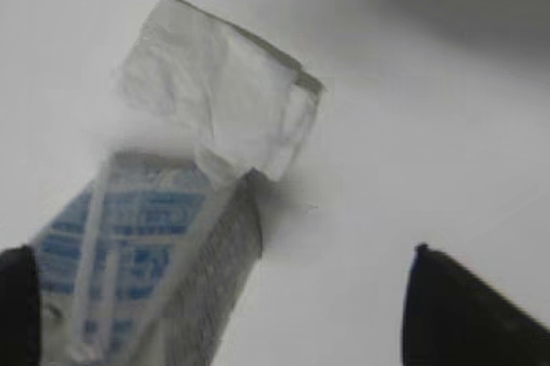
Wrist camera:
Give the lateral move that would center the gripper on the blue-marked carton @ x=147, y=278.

Around 2.1 centimeters to the left.

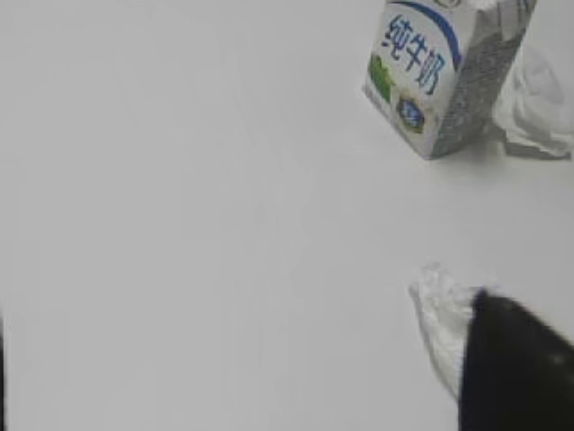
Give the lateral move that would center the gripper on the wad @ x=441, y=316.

Around 10.1 centimeters to the right.

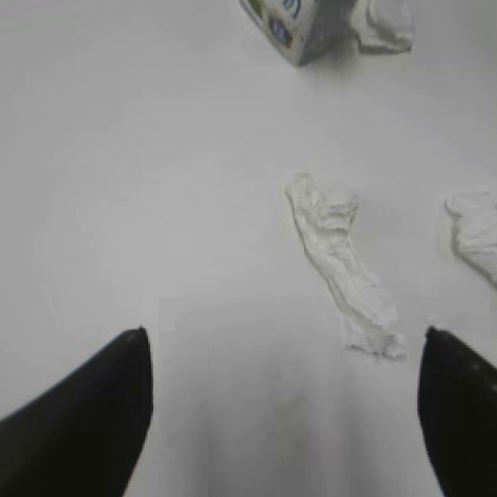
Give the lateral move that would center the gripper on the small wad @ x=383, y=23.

Around 6.6 centimeters to the right.

